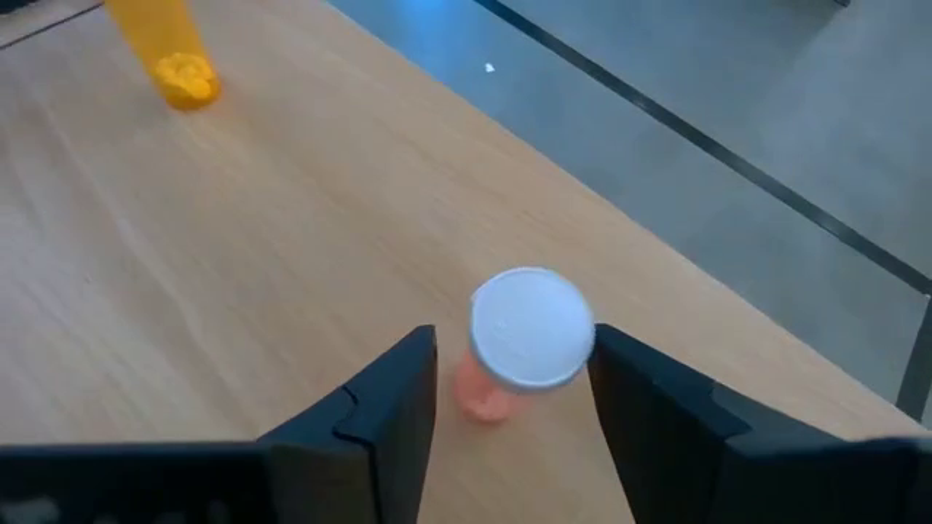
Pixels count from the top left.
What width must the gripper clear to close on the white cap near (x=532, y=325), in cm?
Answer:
about 2.6cm
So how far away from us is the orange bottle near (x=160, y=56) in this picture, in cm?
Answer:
about 16.5cm
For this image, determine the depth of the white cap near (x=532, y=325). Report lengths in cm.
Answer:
about 9.6cm
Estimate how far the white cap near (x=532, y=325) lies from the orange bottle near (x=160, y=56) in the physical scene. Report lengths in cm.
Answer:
about 16.5cm
